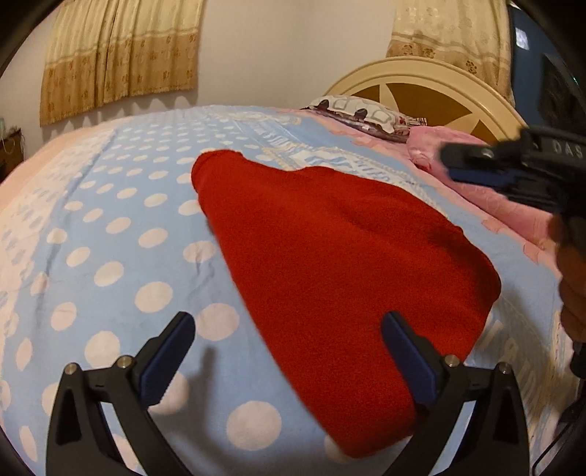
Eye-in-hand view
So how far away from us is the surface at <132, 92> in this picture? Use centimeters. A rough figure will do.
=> Estimated at 114 centimeters.
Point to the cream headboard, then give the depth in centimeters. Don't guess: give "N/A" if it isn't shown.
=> <421, 84>, 79 centimeters
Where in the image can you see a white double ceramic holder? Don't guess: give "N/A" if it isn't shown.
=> N/A
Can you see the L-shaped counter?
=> No.
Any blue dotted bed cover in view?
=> Yes.
